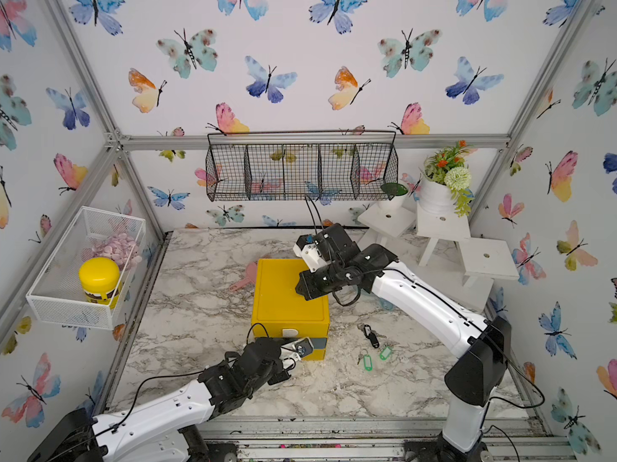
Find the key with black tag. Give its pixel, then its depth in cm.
(373, 337), 96.0 cm
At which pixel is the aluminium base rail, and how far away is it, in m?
(269, 450), 0.778 m
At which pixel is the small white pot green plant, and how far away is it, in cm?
(393, 193), 103.6 cm
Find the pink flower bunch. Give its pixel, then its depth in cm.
(122, 248), 70.4 cm
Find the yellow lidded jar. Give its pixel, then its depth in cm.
(100, 278), 64.2 cm
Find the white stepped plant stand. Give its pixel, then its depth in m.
(432, 227), 0.940 m
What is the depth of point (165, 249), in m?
1.202
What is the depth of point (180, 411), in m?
0.513
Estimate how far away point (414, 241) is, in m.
1.214
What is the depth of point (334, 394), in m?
0.853
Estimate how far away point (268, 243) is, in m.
1.212
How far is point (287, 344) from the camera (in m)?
0.712
